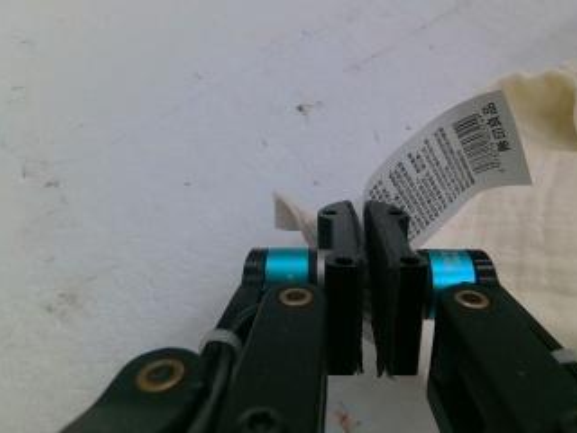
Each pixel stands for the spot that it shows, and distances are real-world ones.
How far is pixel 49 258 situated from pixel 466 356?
0.155 meters

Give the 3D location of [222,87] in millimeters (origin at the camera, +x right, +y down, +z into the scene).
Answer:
(-33, -65, 200)

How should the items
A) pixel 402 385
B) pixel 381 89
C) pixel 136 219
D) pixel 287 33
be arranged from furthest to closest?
pixel 287 33 → pixel 381 89 → pixel 136 219 → pixel 402 385

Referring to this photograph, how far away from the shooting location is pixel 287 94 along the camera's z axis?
196mm

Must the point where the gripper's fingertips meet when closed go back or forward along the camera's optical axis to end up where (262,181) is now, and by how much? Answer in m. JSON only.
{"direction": "forward", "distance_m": 0.060}

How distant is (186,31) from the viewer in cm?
22.2

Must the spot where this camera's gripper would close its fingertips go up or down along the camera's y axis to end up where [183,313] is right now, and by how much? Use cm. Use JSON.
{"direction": "down", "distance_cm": 2.8}

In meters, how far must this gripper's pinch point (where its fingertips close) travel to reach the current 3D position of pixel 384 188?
0.020

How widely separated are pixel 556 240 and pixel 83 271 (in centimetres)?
18.1

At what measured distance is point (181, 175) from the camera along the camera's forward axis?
0.175m

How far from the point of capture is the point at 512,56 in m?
0.207

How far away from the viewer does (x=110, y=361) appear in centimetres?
13.9

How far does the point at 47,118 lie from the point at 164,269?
10.2 centimetres

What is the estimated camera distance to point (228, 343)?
6.8cm

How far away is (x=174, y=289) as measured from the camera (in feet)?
0.492

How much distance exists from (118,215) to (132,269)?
26mm

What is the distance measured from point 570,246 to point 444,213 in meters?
0.057

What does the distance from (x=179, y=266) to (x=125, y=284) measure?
0.80 inches

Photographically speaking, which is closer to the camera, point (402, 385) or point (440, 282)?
point (440, 282)

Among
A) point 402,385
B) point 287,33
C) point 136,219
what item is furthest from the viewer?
point 287,33

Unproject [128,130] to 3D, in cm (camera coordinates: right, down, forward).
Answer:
(-7.4, -4.0, 18.8)

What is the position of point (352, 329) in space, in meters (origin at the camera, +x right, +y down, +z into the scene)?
(0.013, 0.023, 0.080)

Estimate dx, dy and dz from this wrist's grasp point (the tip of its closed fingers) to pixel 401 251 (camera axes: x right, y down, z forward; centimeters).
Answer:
(0.5, 0.0, -3.1)

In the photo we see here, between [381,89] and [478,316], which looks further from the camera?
[381,89]

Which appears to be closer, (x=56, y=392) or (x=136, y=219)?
(x=56, y=392)

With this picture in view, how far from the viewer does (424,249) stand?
0.085m

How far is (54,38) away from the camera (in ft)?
0.726
